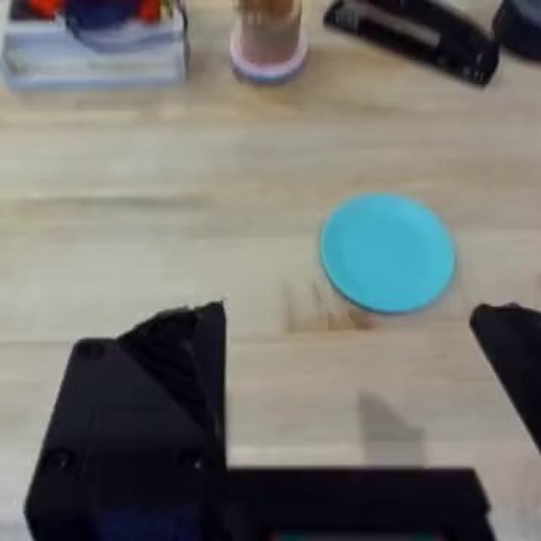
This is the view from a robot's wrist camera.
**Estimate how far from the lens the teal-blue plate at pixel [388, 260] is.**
about 476 mm

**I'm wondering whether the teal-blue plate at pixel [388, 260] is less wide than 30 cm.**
yes

